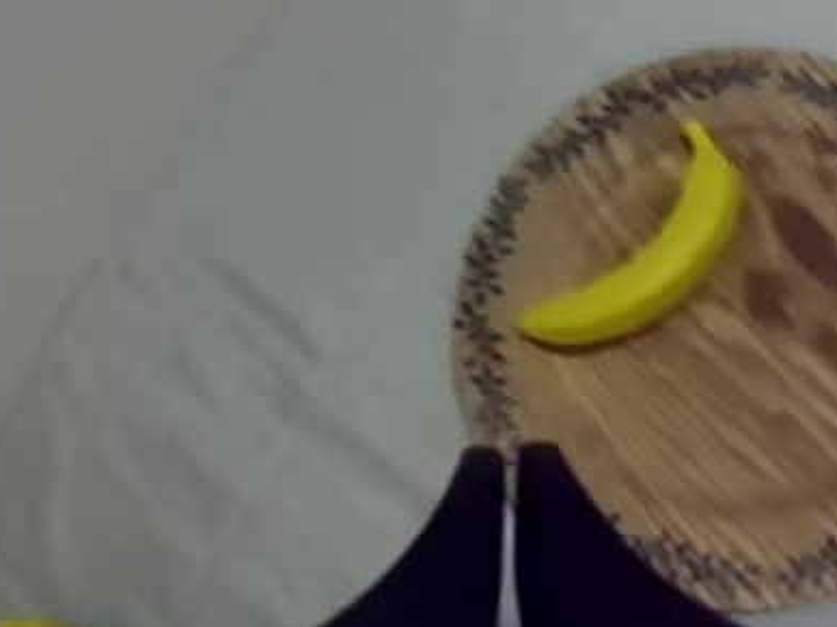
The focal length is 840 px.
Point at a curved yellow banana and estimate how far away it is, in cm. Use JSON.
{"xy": [639, 266], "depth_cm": 46.5}
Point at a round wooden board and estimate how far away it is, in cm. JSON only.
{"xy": [803, 384], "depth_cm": 43.2}
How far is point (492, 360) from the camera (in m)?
0.49
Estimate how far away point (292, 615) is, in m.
0.48
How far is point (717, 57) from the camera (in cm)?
50.9
